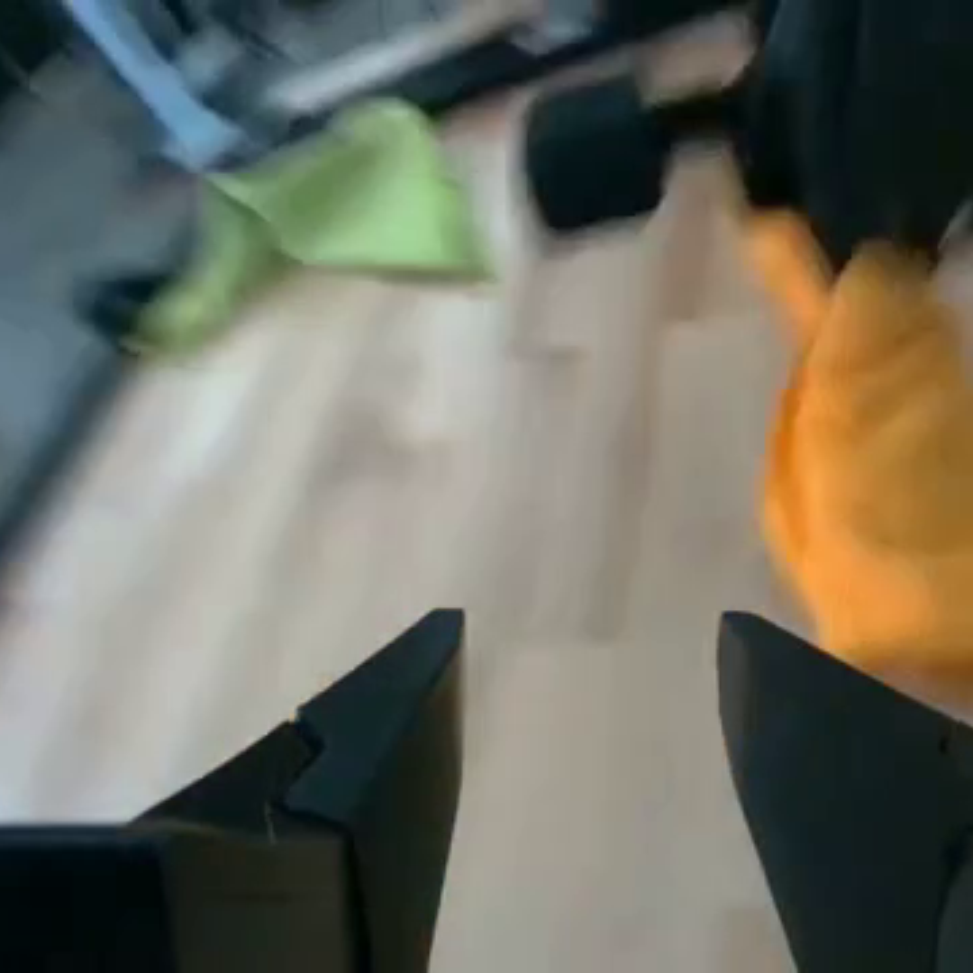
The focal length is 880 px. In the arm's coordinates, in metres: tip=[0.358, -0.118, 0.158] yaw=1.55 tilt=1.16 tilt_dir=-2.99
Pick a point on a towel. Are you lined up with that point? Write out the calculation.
Towel: at (898, 501)
Where the gripper would land if lowered vertically: below the picture
Offset right in the picture ≈ 0.057 m
Offset up in the picture ≈ 0.095 m
Picture right, in the arm's axes = (cos(yaw), sin(yaw)) = (cos(1.55), sin(1.55)) = (0.021, 1.000)
Picture up, in the arm's axes = (-sin(yaw), cos(yaw)) = (-1.000, 0.021)
Move = offset right * picture right + offset up * picture up = 0.057 * (0.021, 1.000) + 0.095 * (-1.000, 0.021) = (-0.094, 0.059) m
New position = tip + move = (0.358, -0.118) + (-0.094, 0.059) = (0.264, -0.059) m
Distance to move = sqrt((-0.094)^2 + 0.059^2) = 0.111 m
Lined up (within 0.02 m)? 0.111 >= 0.02, so no
